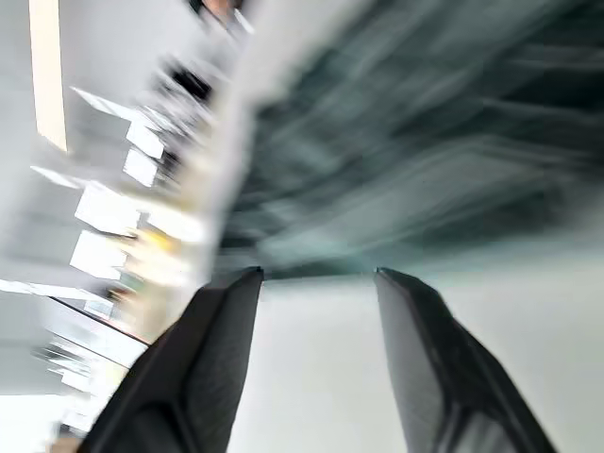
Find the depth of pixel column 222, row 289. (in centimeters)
approx. 7.2 centimeters
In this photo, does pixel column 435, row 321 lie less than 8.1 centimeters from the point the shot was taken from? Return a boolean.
true
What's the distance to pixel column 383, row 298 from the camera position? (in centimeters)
approx. 8.6 centimeters
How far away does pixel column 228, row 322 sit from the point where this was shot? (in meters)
approx. 0.069 meters
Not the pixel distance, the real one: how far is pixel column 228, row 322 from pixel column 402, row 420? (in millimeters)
approx. 50 millimeters
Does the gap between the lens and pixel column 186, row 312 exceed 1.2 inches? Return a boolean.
true
